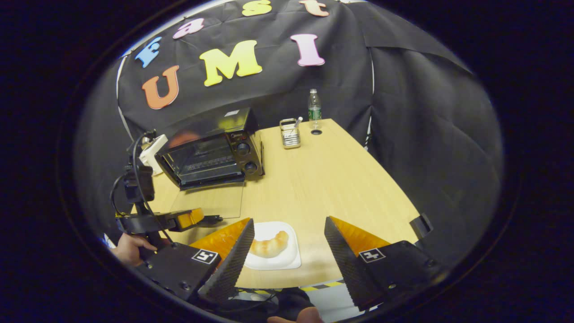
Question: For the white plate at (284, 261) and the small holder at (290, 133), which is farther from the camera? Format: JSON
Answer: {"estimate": "small holder"}

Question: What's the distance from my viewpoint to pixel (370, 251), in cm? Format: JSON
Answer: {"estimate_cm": 6.5}

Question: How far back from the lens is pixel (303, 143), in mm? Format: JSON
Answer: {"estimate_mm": 587}

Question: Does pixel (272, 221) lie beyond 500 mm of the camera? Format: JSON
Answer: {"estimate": false}

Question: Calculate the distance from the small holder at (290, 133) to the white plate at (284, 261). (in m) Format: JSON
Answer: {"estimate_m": 0.511}

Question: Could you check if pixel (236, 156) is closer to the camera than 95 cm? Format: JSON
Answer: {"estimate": true}

